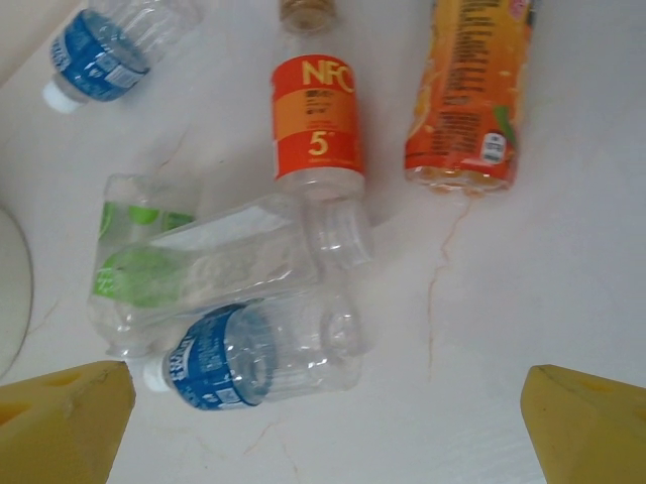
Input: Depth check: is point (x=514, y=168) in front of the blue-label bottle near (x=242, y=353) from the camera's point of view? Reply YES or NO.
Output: YES
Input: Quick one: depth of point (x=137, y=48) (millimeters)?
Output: 354
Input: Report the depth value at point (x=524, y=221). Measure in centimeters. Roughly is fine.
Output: 24
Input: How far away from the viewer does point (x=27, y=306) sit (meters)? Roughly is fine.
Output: 0.41
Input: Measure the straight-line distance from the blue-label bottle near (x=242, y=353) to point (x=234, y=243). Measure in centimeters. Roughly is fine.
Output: 7
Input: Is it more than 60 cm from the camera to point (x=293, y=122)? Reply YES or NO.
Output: NO
